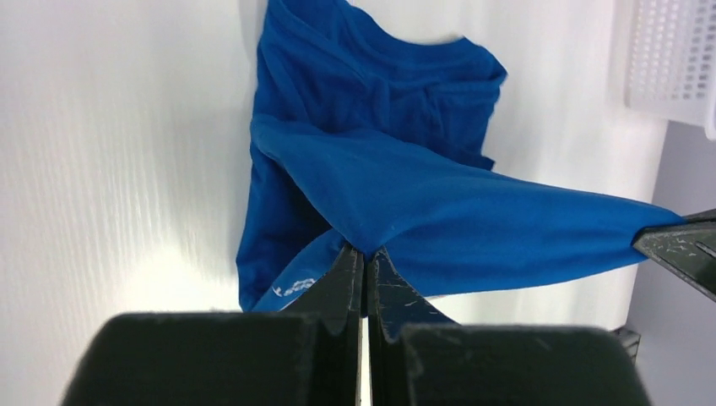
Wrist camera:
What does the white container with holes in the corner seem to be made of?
Plastic, by the look of it
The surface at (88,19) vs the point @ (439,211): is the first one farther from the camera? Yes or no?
Yes.
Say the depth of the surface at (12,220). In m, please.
0.205 meters.
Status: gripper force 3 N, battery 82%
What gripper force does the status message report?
3 N
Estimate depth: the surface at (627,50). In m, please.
0.493 meters.
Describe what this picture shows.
Dark gripper jaws are holding a piece of blue fabric over a white surface, with another dark gripper tip at the right pulling part of it and a white perforated container in the top right corner.
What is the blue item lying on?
The blue item is lying on a white surface.
